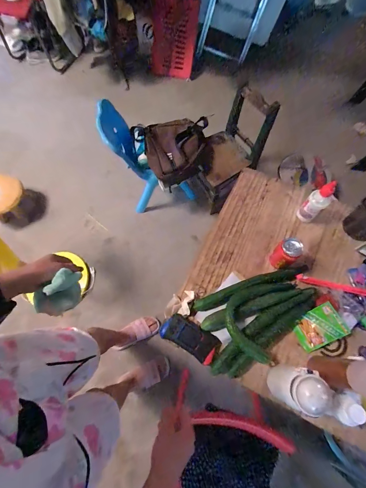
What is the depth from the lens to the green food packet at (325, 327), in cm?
65.6
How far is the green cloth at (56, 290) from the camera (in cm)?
46.9
